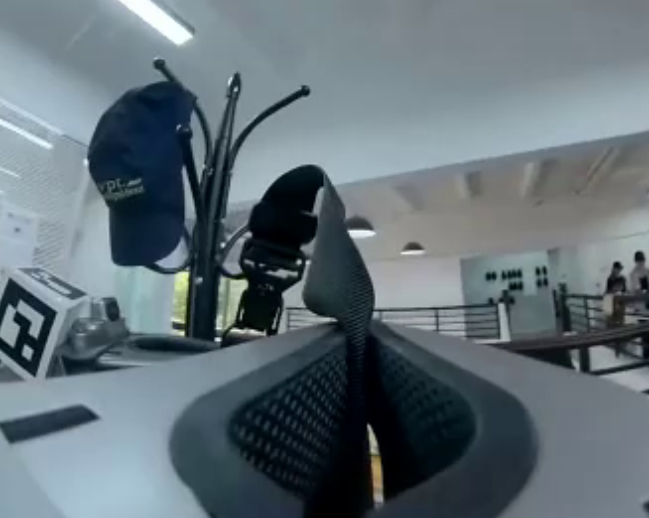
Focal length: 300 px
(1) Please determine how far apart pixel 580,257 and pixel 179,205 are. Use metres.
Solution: 6.16 metres
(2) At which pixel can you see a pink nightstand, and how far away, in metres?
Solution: pink nightstand not found
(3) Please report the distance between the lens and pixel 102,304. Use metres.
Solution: 0.24 metres
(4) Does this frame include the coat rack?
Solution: yes
